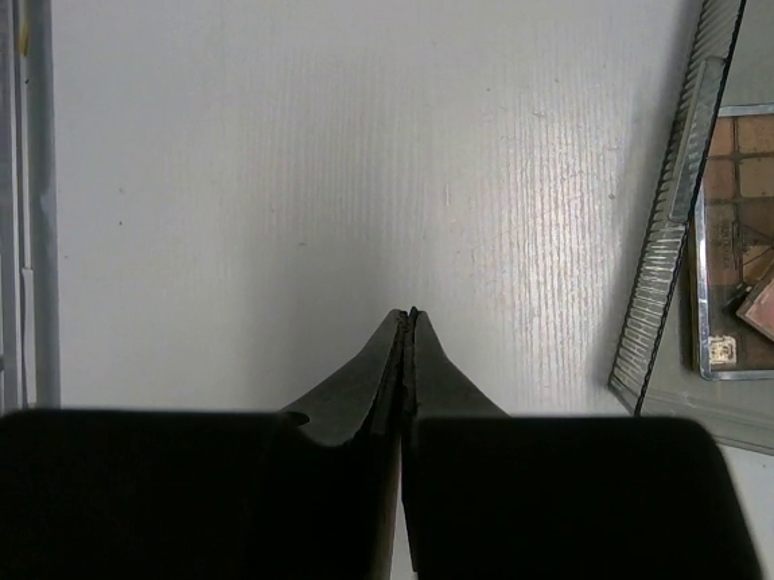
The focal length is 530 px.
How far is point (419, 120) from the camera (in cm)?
26.9
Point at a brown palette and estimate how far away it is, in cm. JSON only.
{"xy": [749, 210], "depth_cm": 25.1}
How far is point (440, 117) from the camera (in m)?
0.268
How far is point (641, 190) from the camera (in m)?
0.264
